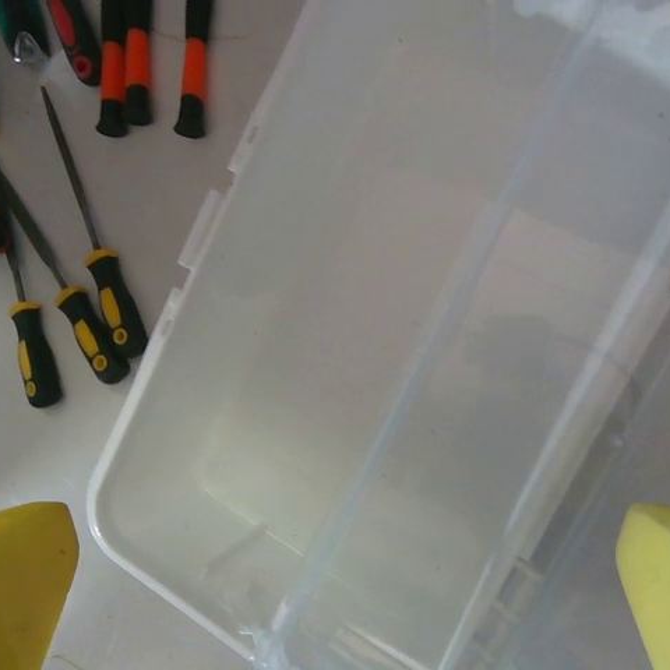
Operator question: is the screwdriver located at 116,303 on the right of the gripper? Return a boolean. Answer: false
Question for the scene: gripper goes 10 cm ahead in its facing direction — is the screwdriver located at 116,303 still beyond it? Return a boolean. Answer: true
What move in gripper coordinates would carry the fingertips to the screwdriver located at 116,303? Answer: left by 12.1 cm, down by 4.3 cm, forward by 19.5 cm
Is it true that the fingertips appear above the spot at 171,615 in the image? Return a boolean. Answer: true
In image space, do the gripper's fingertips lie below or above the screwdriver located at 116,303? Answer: below
